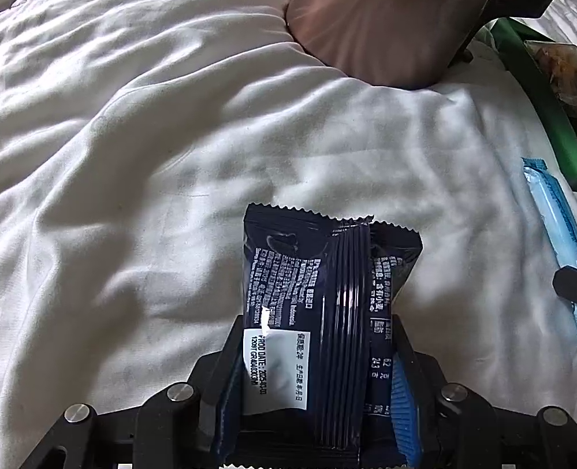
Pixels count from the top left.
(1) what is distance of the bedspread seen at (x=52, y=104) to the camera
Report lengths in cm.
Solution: I'd estimate 15.9 centimeters.
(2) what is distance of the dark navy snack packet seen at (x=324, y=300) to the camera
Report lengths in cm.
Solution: I'd estimate 9.6 centimeters.
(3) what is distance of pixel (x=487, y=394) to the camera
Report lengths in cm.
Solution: I'd estimate 13.6 centimeters.
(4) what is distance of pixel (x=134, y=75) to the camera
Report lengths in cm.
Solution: I'd estimate 17.7 centimeters.
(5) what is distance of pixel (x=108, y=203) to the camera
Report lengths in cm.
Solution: I'd estimate 14.2 centimeters.
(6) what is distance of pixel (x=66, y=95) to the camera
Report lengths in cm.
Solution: I'd estimate 16.2 centimeters.
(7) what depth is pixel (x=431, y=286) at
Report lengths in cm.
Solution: I'd say 15.4 centimeters.
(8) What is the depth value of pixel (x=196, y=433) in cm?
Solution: It's 6.7 centimeters away.
